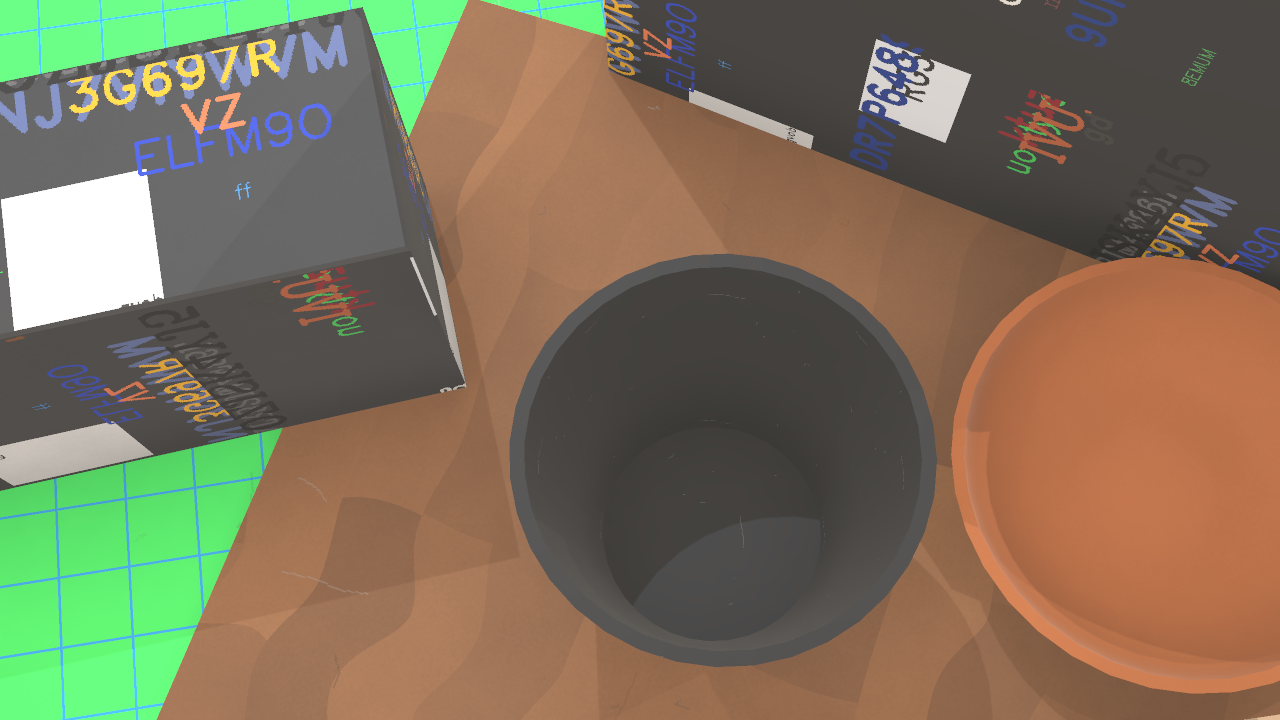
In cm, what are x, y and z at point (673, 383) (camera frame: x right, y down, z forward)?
(0.8, 0.6, 35.7)

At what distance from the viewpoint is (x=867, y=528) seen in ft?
1.084

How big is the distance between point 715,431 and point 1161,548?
113 mm

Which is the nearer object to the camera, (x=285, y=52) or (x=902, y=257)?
(x=285, y=52)

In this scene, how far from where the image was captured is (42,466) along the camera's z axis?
37.3 centimetres

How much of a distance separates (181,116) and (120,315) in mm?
44

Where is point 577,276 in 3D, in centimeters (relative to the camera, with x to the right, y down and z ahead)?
(-1.7, -2.2, 40.0)

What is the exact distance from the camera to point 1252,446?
37.7 centimetres

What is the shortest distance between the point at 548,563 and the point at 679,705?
0.281 ft

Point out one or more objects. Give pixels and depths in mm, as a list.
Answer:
- cup (723,460): 379 mm

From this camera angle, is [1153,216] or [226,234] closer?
[226,234]

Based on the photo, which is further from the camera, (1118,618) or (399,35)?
(399,35)

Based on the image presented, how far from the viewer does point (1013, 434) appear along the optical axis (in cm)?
37.6

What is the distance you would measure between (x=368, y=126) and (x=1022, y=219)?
177mm

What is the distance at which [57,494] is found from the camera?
384 millimetres

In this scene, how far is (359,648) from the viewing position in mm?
369

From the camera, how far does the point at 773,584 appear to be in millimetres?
368

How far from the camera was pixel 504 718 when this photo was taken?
36.3cm
